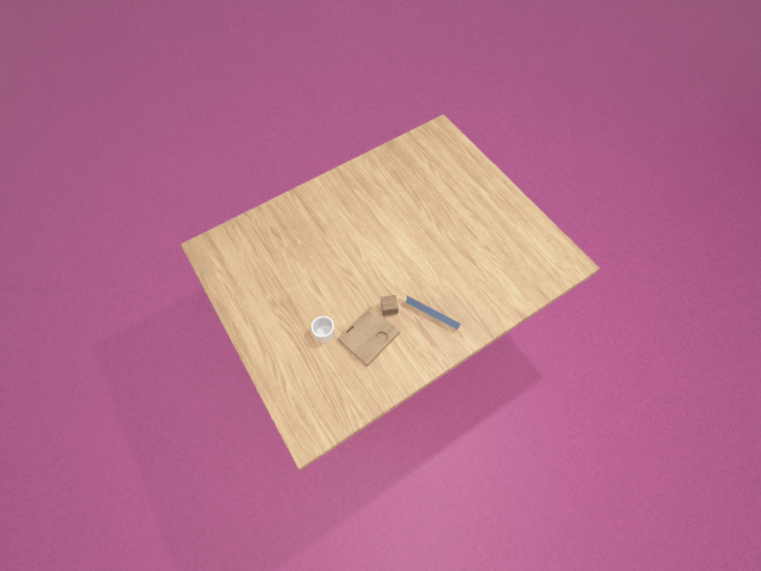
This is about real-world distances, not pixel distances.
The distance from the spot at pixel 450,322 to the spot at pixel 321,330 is 330 mm.
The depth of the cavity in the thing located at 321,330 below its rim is 46 mm.
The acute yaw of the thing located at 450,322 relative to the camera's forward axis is 57°.
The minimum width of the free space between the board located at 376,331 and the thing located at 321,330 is 13 mm.
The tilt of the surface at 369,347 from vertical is 90°.
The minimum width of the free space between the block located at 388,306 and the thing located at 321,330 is 130 mm.
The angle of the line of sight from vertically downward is 27°.
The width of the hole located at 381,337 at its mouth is 31 mm.
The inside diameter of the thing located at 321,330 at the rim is 50 mm.
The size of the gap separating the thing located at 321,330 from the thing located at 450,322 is 200 mm.
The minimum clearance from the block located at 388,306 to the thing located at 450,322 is 27 mm.
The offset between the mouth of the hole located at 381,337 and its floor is 11 mm.
